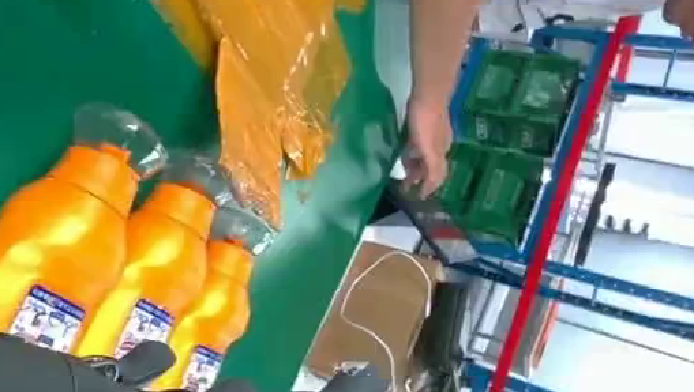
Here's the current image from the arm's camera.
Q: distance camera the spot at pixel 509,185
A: 107.4in from the camera.
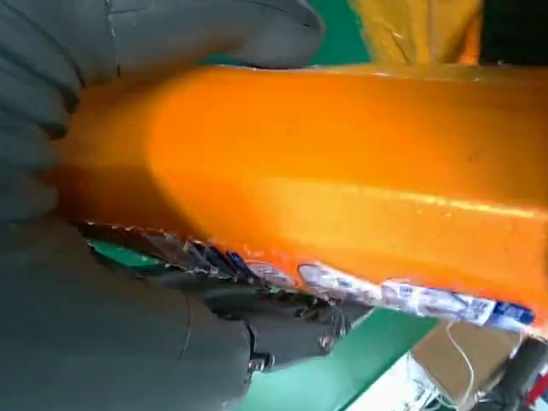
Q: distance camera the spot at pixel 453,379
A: 25.9in from the camera.
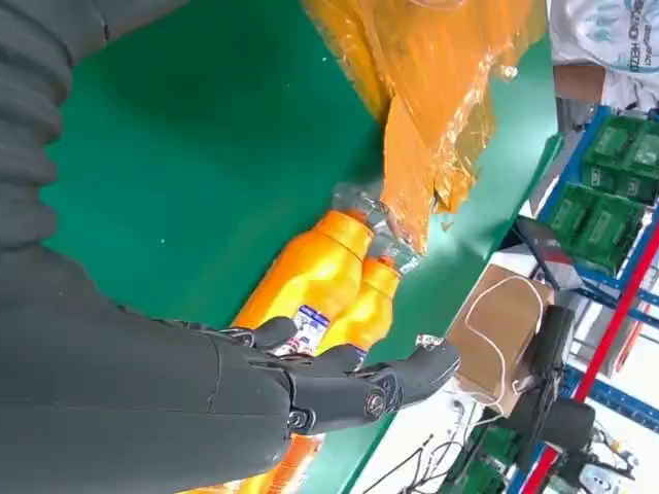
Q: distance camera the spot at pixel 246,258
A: 15.0in from the camera.
